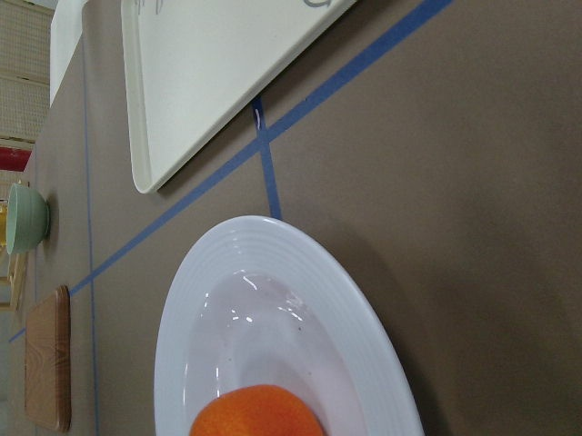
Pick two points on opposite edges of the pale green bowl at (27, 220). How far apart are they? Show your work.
True span ~ 11.8 cm
Edge pixels: (27, 186), (27, 250)
Span in pixels = 250 - 186 = 64 px
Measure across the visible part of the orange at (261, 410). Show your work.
True span ~ 5.6 cm
Edge pixels: (202, 410), (310, 410)
Span in pixels = 310 - 202 = 108 px
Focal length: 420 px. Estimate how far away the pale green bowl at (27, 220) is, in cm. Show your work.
Distance = focal length * true span / span in pixels = 420 * 11.8 / 64 = 77.4 cm
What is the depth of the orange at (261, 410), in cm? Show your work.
Distance = focal length * true span / span in pixels = 420 * 5.6 / 108 = 21.8 cm
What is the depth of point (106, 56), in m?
0.557
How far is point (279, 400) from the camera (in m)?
0.217
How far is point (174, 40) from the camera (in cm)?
38.8
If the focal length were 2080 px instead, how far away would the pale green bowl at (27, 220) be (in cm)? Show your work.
Distance = focal length * true span / span in pixels = 2080 * 11.8 / 64 = 383.5 cm
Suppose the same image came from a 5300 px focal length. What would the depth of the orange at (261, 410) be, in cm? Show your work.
Distance = focal length * true span / span in pixels = 5300 * 5.6 / 108 = 274.8 cm
